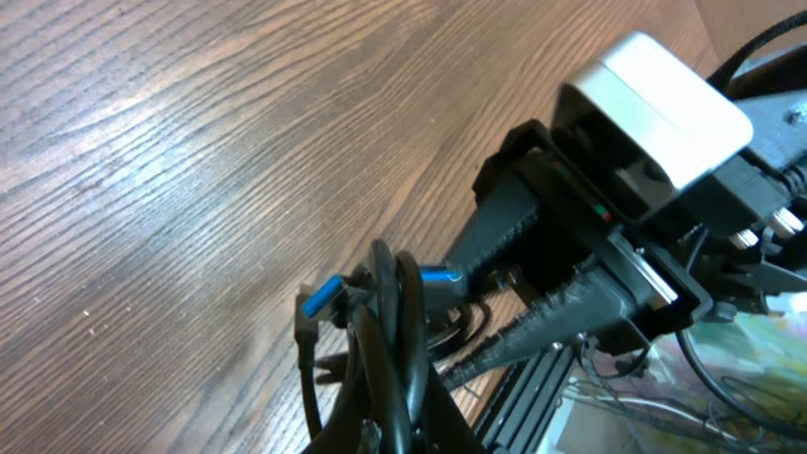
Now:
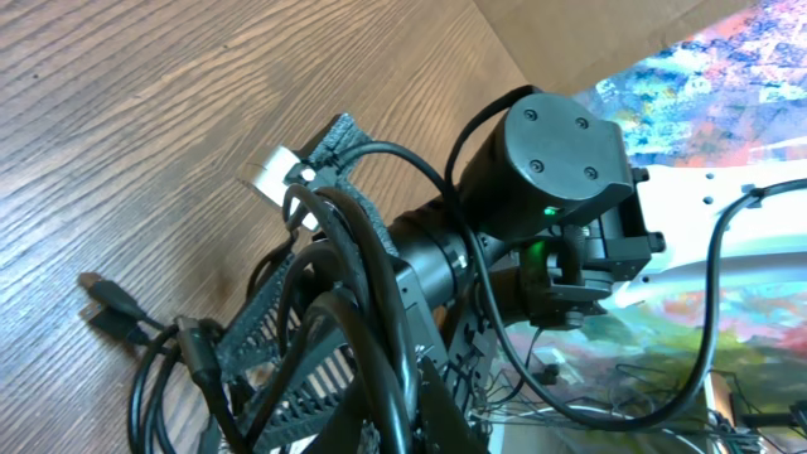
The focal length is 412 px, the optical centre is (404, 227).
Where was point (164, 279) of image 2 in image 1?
[308, 179]
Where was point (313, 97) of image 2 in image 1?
[468, 18]
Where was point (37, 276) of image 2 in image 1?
[207, 154]
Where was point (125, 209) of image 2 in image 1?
[283, 106]
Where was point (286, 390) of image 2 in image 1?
moved
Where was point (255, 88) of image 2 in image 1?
[413, 0]
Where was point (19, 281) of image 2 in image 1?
[194, 156]
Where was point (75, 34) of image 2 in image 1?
out of view
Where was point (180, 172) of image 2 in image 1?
[334, 77]
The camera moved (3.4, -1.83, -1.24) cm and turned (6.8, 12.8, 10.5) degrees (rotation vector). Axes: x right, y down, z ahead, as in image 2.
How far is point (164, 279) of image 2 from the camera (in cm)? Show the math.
Same point in image 1: (308, 179)
Lens distortion: small
Corrected for the turn = (308, 179) rotated by (-6.8, -12.8, -10.5) degrees = (202, 255)
Parallax in x = 202 - 164 = 38 px
Pixels from centre = 202 - 404 = -202 px
Depth = (focal length × move right - pixels from centre × move ahead) / parallax = (412 × 3.4 - (-202) × (-1.24)) / 38 = (1400.8 - 250.48) / 38 = 1150.32 / 38 = 30.3 cm
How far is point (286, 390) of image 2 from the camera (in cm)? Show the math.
Same point in image 1: it moved, so can't triangulate
Depth ≈ 17.0 cm
